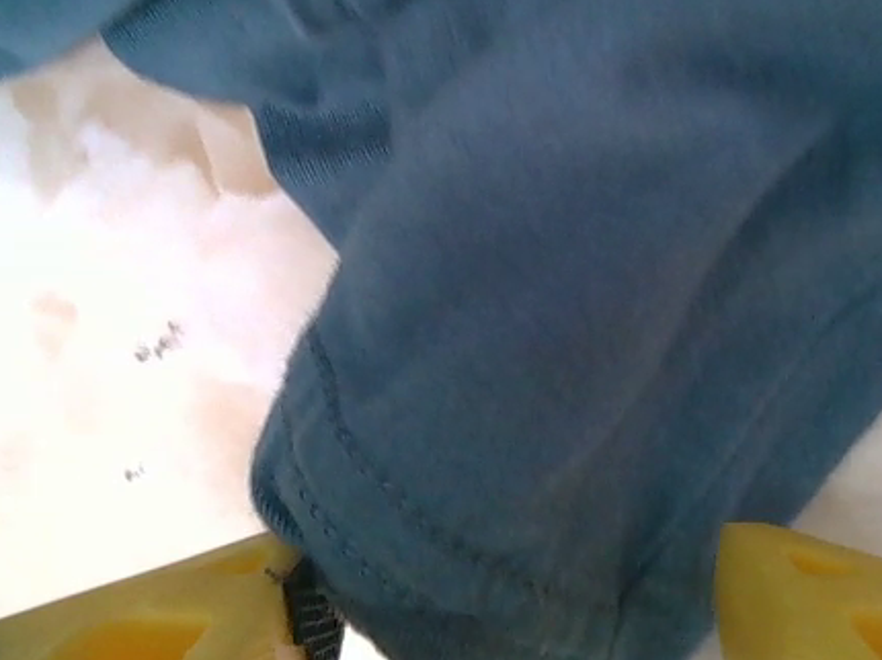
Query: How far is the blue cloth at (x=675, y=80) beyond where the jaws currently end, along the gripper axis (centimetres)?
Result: About 2.0 cm
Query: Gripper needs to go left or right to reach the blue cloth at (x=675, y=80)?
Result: Right
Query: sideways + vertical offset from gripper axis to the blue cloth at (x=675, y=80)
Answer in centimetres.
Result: 1.6 cm to the right; 5.1 cm up
